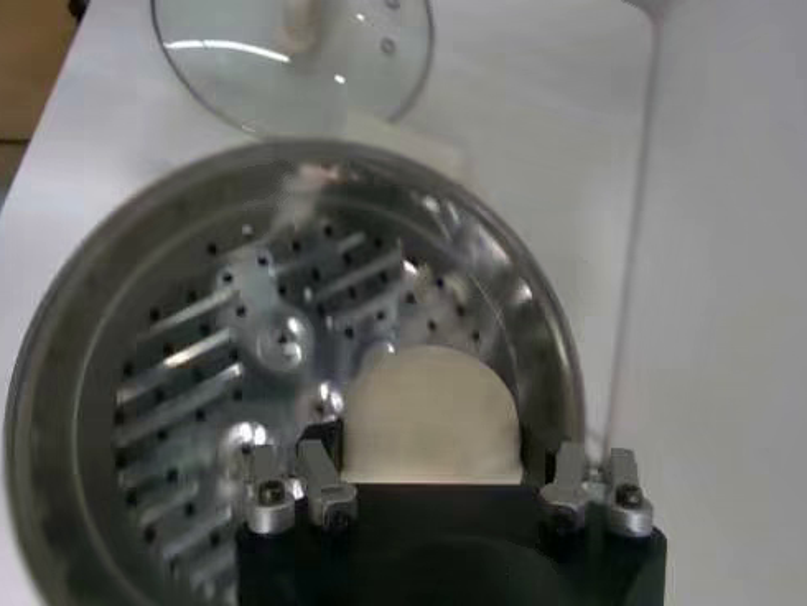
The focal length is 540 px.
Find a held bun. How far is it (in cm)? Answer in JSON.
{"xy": [432, 412], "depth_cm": 21.2}
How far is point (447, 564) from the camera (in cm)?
13.3
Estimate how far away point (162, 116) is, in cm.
50.6
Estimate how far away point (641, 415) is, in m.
0.52
